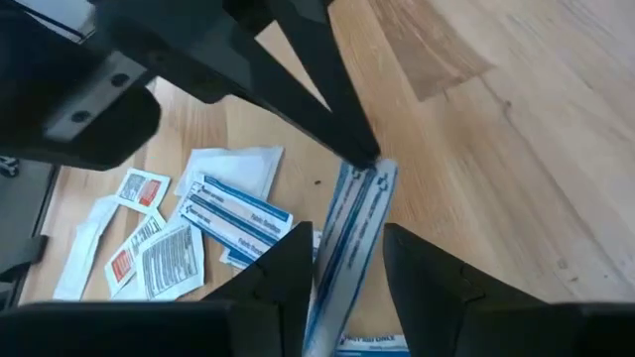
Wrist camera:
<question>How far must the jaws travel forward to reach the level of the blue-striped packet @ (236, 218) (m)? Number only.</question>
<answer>0.082</answer>
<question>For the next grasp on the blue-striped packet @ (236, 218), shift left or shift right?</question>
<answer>left</answer>
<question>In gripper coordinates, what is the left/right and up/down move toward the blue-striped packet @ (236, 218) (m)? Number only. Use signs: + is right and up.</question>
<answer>-0.061, -0.037</answer>
